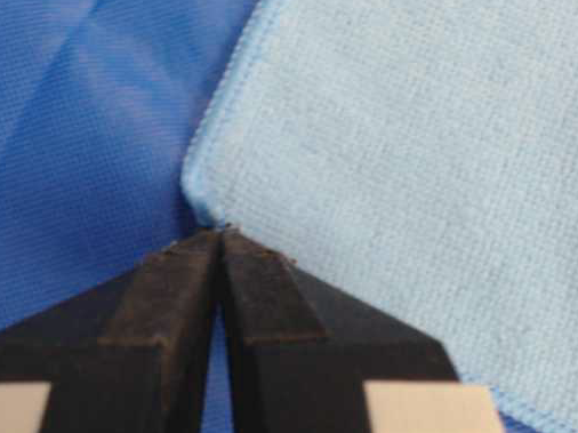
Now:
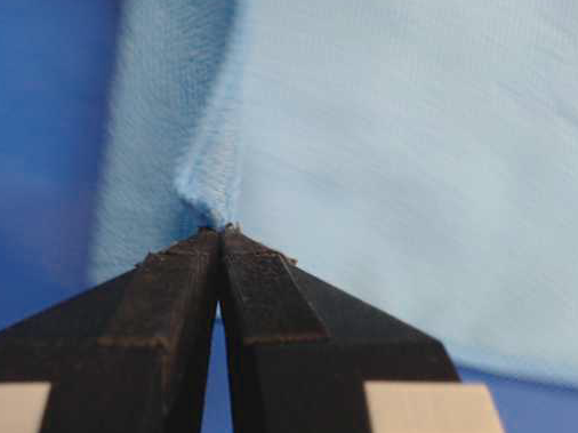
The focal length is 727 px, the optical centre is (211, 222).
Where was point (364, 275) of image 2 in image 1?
out of view
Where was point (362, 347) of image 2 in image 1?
on the gripper
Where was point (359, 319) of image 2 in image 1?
on the gripper
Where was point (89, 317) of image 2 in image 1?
on the gripper
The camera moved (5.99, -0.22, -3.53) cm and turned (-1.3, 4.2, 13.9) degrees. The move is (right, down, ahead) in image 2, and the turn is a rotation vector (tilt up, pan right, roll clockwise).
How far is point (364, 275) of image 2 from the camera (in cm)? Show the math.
Same point in image 1: out of view, so can't triangulate
Depth by eye ~ 21.0 cm
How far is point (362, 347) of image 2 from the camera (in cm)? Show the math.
Same point in image 1: it moves with the camera, so can't triangulate
Depth by eye ~ 7.8 cm
